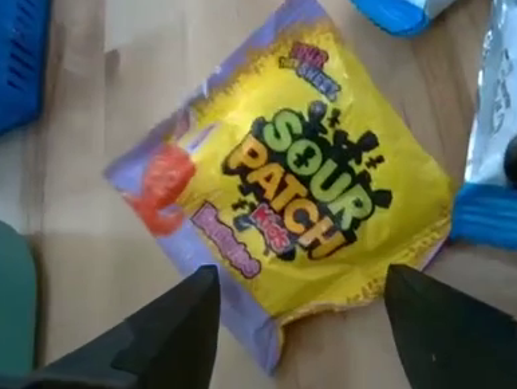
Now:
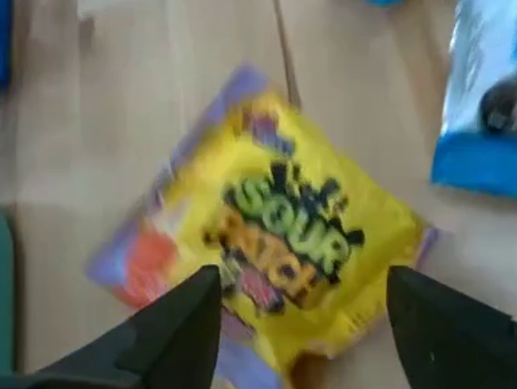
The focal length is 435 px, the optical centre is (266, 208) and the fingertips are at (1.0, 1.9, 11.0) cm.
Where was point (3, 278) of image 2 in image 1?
[25, 309]
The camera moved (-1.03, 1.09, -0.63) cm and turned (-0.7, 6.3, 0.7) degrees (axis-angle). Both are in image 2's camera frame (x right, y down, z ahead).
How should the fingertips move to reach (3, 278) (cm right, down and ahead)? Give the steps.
Match in image 1: (25, 309)
Lens distortion: small
Corrected for the turn = (25, 309) rotated by (0.7, -6.3, -0.7) degrees = (-40, 314)
Disparity in x = -40 - 3 = -43 px
Pixels from centre = -40 - 266 = -306 px
Depth = (focal length × move right - pixels from centre × move ahead) / disparity = (435 × (-1.03) - (-306) × (-0.63)) / (-43) = (-448.05 - 192.78) / (-43) = -640.83 / (-43) = 14.9 cm
Right of the camera = (x - centre x) × depth / focal length = (3 - 266) × 14.9 / 435 = -9.0 cm
Down from the camera = (y - centre y) × depth / focal length = (278 - 208) × 14.9 / 435 = 2.4 cm
From the fingertips = (right, down, depth) - fingertips = (-9.0, 2.4, 14.9) - (1.0, 1.9, 11.0) = (-10.0, 0.5, 3.9) cm
Is that point where the fingertips would close? no
